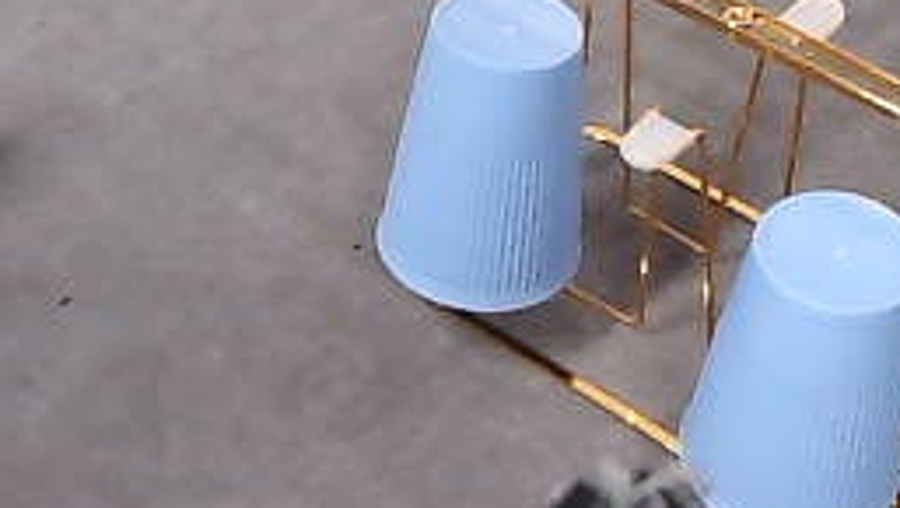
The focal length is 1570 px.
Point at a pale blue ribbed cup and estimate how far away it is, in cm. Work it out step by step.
Pixel: (478, 232)
Endpoints: (397, 147), (579, 147)
Size in the image = 579 - 397 = 182 px
True size: about 6.5 cm
Depth = focal length * true size / size in the image = 1570 * 6.5 / 182 = 56.1 cm
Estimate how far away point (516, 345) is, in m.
0.648
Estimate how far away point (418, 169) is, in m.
0.555
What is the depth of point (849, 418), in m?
0.512
